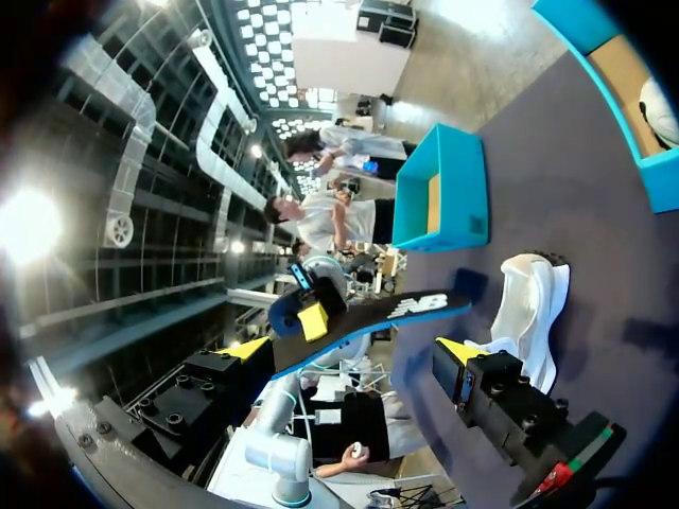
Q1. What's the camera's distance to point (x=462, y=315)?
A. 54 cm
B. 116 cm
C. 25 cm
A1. A

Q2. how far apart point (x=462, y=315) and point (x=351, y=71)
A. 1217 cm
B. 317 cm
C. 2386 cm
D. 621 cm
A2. D

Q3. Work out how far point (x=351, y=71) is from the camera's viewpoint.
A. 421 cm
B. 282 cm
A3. A

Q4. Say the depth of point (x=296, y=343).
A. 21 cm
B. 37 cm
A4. A

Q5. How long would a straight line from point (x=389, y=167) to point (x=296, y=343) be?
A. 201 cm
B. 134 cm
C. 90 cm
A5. B

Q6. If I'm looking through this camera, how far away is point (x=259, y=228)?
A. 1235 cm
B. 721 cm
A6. B

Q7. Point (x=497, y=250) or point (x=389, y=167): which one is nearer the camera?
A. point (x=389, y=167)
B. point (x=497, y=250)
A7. B

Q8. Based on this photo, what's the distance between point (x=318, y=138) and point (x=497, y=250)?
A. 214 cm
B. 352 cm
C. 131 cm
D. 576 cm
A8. C

